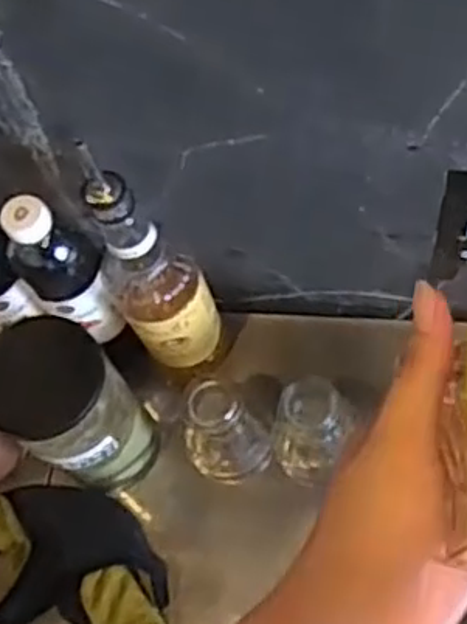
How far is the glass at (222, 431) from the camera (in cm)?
73.9
